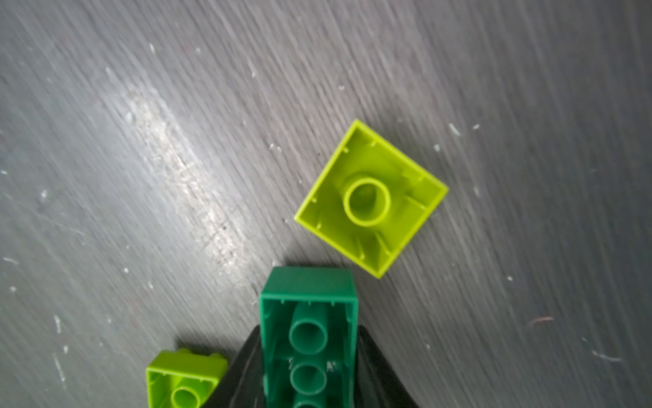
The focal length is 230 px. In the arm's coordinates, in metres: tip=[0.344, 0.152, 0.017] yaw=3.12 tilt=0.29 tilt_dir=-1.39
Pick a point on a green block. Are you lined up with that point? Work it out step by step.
Green block: pixel (374, 196)
Where the gripper would land: (316, 336)
Error right in the image ≈ 0.020 m
Error up in the image ≈ 0.055 m
Image right, in the arm's axes = (cos(yaw), sin(yaw)) = (cos(3.12), sin(3.12)) = (-1.000, 0.022)
Image up, in the arm's axes = (-sin(yaw), cos(yaw)) = (-0.022, -1.000)
Move = error right · image right + error up · image up = 0.020 · (-1.000, 0.022) + 0.055 · (-0.022, -1.000) = (-0.021, -0.055) m
Goal = tip + move = (0.344, 0.152) + (-0.021, -0.055) = (0.323, 0.097) m
Length of the move = √((-0.021)² + (-0.055)²) = 0.059 m
Lined up (within 0.02 m)? 0.059 ≥ 0.02, so no
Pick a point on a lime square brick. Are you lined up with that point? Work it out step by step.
Lime square brick: pixel (184, 376)
Where the gripper would land: (316, 336)
Error right in the image ≈ -0.057 m
Error up in the image ≈ -0.017 m
Image right, in the arm's axes = (cos(yaw), sin(yaw)) = (cos(3.12), sin(3.12)) = (-1.000, 0.022)
Image up, in the arm's axes = (-sin(yaw), cos(yaw)) = (-0.022, -1.000)
Move = error right · image right + error up · image up = -0.057 · (-1.000, 0.022) + (-0.017) · (-0.022, -1.000) = (0.057, 0.016) m
Goal = tip + move = (0.344, 0.152) + (0.057, 0.016) = (0.401, 0.168) m
Length of the move = √(0.057² + 0.016²) = 0.059 m
Lined up (within 0.02 m)? 0.059 ≥ 0.02, so no
